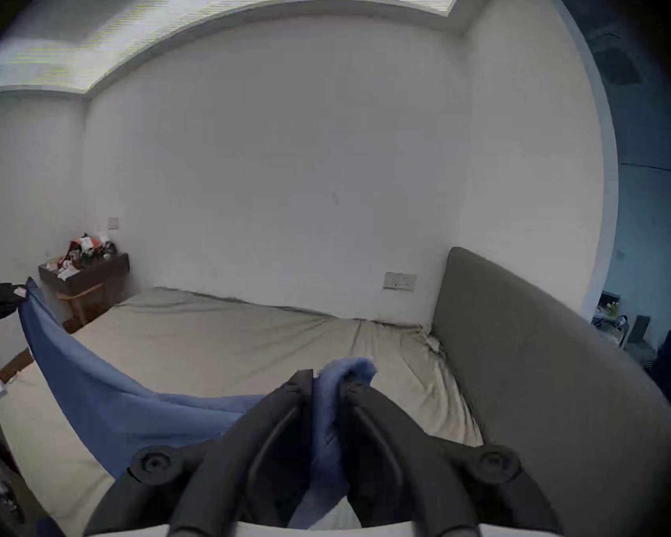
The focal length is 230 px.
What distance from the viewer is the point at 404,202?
1104mm

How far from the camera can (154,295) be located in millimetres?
1193

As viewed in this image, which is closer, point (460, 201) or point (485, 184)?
point (485, 184)

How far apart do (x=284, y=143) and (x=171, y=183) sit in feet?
2.564

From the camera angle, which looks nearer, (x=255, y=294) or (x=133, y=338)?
(x=133, y=338)

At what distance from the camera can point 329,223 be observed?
1159mm

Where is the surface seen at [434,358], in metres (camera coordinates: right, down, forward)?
(0.484, 0.427, 0.966)

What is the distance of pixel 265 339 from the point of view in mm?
993

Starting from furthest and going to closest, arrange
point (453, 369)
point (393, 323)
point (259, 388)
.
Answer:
point (393, 323)
point (453, 369)
point (259, 388)

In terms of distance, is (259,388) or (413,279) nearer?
(259,388)

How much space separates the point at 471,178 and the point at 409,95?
1.772 feet

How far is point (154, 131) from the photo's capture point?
1.012 metres

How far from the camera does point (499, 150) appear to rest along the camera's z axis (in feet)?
2.371

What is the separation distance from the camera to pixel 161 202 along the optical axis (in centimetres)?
115.8

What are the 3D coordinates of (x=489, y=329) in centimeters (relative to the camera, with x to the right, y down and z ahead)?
(55.9, 20.9, 67.2)

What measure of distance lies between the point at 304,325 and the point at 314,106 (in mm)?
1165

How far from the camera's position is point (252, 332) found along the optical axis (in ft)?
3.349

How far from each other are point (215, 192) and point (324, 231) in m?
0.673

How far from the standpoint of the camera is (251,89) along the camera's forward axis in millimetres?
951

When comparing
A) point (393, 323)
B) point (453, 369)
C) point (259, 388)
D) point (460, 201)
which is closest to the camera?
point (259, 388)

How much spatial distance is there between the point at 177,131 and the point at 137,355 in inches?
51.46

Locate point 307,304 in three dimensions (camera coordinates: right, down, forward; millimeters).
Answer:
(-166, 212, 1301)

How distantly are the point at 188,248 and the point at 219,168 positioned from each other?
1.784ft
